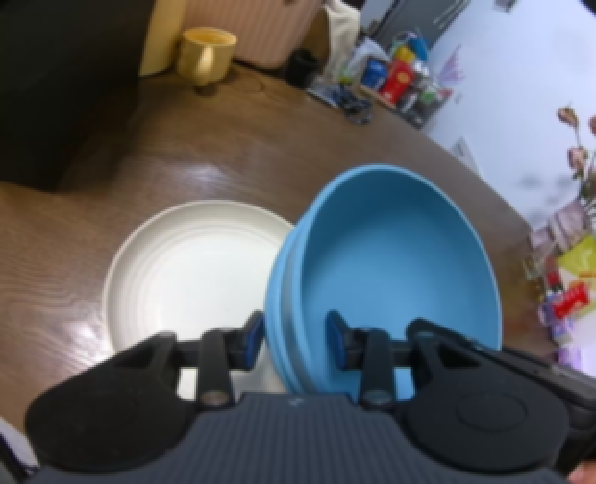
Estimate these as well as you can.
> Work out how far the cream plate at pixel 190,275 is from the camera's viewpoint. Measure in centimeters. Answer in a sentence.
Along the camera's viewing axis, the cream plate at pixel 190,275 is 24 centimetres out.
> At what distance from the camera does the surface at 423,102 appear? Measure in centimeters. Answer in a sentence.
The estimated depth of the surface at 423,102 from the camera is 169 centimetres.
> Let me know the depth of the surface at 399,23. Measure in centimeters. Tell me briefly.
The surface at 399,23 sits 202 centimetres from the camera.
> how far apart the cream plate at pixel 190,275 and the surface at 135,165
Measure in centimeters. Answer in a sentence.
As the crow flies, the cream plate at pixel 190,275 to the surface at 135,165 is 16 centimetres.
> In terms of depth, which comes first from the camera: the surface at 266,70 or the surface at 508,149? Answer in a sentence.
For the surface at 266,70 versus the surface at 508,149, closer to the camera is the surface at 266,70.
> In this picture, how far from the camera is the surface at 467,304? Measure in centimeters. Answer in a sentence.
The camera sees the surface at 467,304 at a depth of 17 centimetres.
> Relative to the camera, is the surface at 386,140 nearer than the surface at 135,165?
no
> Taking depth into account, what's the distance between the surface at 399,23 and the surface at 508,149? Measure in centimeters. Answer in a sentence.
The actual distance between the surface at 399,23 and the surface at 508,149 is close to 209 centimetres.
